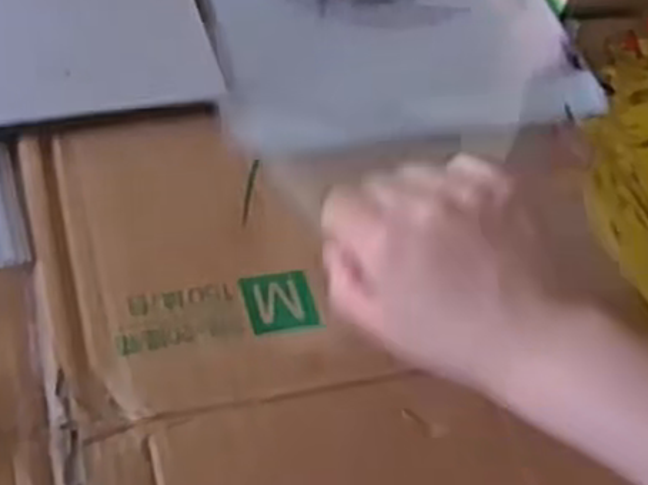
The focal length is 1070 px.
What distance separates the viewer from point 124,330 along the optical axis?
1.641 ft

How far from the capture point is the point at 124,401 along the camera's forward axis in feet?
1.571

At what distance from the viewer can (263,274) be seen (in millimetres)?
533

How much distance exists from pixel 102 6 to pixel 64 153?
0.342 feet

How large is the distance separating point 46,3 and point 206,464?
29.3cm

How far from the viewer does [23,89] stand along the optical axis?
570mm

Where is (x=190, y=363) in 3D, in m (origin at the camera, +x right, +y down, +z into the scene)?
(-0.062, 0.055, 0.494)

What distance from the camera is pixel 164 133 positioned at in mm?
575

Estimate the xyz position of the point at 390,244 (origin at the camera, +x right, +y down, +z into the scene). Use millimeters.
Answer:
(25, 0, 422)

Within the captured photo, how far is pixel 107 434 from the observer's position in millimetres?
469

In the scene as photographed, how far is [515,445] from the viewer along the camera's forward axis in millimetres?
495

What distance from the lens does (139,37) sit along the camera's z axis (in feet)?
1.968

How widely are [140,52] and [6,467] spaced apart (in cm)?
24.9

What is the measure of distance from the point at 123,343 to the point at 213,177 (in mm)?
110

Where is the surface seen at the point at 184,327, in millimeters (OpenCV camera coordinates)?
(-66, 40, 506)

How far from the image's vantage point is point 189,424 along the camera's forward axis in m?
0.477
